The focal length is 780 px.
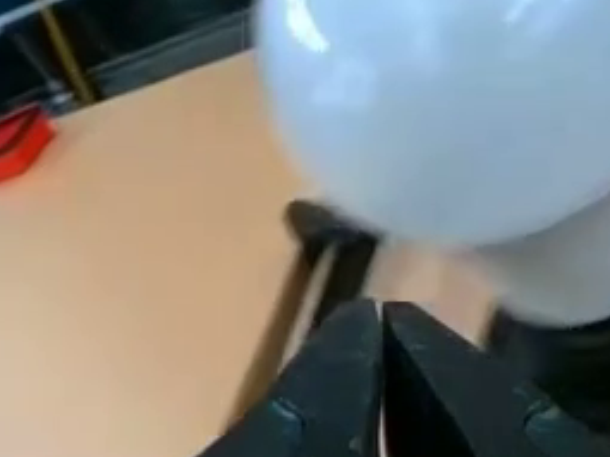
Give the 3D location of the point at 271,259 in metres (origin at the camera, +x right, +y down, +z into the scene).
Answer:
(-0.026, 0.024, 0.598)

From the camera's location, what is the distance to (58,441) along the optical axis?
555 millimetres

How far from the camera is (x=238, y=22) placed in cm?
330.2

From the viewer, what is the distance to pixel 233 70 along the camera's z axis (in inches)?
36.68

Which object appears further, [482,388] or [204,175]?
[204,175]

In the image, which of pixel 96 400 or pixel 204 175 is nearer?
pixel 96 400

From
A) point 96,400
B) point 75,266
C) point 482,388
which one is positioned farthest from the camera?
point 75,266

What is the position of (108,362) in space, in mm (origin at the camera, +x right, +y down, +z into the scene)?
(-152, 103, 597)

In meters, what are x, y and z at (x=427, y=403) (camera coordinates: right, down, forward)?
(0.012, 0.018, 0.079)

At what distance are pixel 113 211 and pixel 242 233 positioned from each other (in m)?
0.215

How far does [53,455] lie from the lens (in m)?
0.546

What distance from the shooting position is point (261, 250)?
0.612m

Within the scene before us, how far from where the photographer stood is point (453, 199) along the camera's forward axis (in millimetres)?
125

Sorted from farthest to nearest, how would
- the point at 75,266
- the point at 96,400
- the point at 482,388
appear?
the point at 75,266 → the point at 96,400 → the point at 482,388

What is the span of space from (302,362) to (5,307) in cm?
73.2

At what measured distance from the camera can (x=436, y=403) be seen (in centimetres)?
7.6

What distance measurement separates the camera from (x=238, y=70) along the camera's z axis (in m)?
0.923

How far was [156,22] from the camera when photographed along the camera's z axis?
354.2cm

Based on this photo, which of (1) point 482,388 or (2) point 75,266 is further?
(2) point 75,266

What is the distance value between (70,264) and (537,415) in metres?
0.729

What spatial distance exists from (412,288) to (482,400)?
41.8cm

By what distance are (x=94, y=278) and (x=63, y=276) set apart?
1.90 inches
